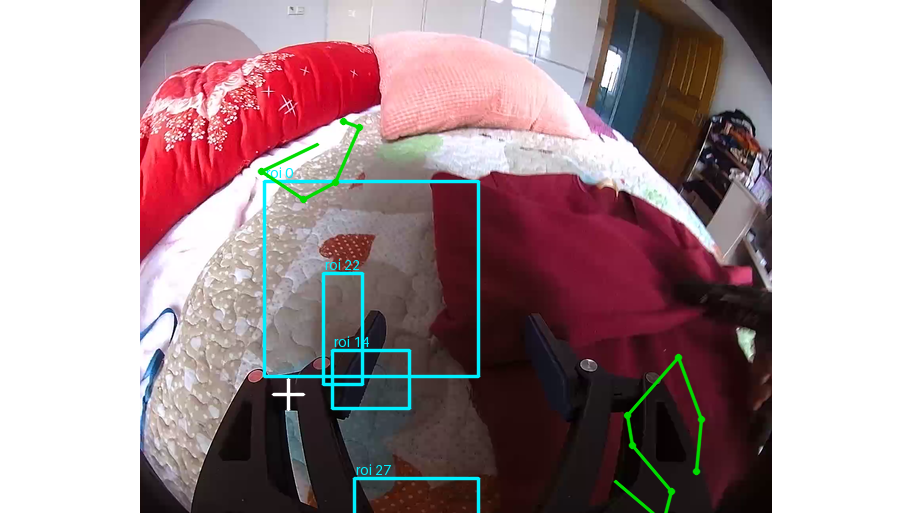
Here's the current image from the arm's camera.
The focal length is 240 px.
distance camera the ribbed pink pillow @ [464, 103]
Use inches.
The camera is separated from the ribbed pink pillow @ [464, 103] by 11.7 inches.

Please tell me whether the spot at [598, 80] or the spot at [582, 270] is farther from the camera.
Comparing how far the spot at [598, 80] and the spot at [582, 270] are from the camera, the farther is the spot at [598, 80].

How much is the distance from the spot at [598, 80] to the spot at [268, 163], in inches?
A string stretched from the spot at [598, 80] to the spot at [268, 163] would measure 109.4 inches.

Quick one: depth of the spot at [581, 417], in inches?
The depth of the spot at [581, 417] is 2.0 inches.

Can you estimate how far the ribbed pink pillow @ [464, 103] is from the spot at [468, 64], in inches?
Going straight from the spot at [468, 64] to the ribbed pink pillow @ [464, 103] covers 2.8 inches.

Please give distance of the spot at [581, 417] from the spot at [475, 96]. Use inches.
The Euclidean distance from the spot at [581, 417] to the spot at [475, 96] measures 14.7 inches.

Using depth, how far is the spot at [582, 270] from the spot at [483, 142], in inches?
From the spot at [582, 270] to the spot at [483, 142] it is 9.9 inches.

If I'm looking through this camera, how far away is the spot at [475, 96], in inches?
Seen from the camera, the spot at [475, 96] lies at a depth of 11.6 inches.

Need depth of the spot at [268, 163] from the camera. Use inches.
Measured from the camera, the spot at [268, 163] is 10.7 inches away.

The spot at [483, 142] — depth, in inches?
Seen from the camera, the spot at [483, 142] lies at a depth of 12.5 inches.

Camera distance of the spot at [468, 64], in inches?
In camera coordinates, the spot at [468, 64] has a depth of 11.0 inches.

